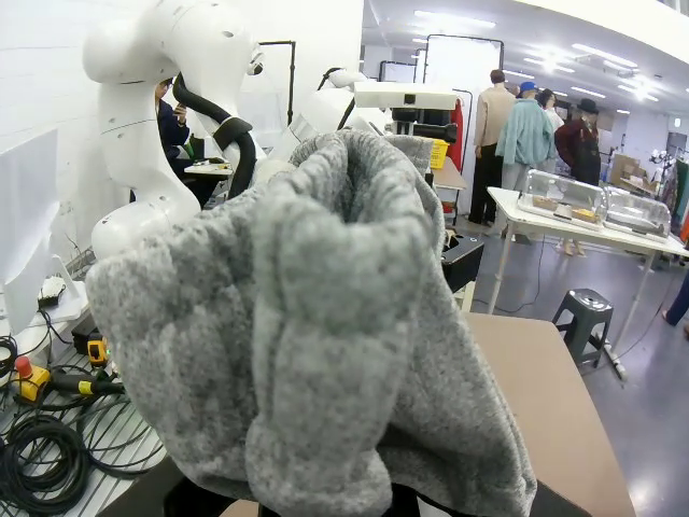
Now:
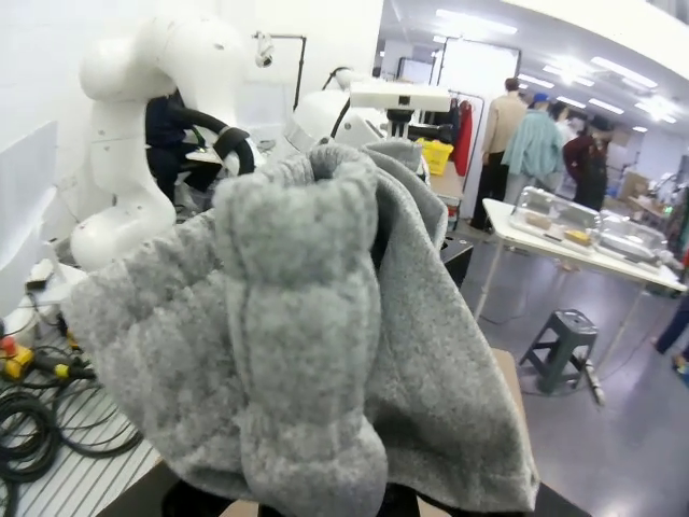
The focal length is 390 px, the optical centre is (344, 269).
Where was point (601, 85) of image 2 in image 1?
[582, 71]
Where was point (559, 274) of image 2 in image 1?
[562, 258]
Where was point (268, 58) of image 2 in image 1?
[258, 66]
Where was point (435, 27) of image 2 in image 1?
[414, 28]
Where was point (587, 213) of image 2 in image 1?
[591, 190]
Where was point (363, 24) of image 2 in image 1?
[346, 28]
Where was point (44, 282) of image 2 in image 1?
[56, 299]
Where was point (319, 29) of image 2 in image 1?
[306, 35]
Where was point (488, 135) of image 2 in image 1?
[478, 128]
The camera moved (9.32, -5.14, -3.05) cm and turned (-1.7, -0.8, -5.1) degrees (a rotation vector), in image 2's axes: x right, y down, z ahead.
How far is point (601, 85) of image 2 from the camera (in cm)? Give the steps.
In image 1: (582, 71)
Lens distortion: too large to triangulate
Estimated depth ≈ 454.6 cm
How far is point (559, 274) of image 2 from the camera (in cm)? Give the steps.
In image 1: (562, 258)
Lens distortion: too large to triangulate
Estimated depth ≈ 348.8 cm
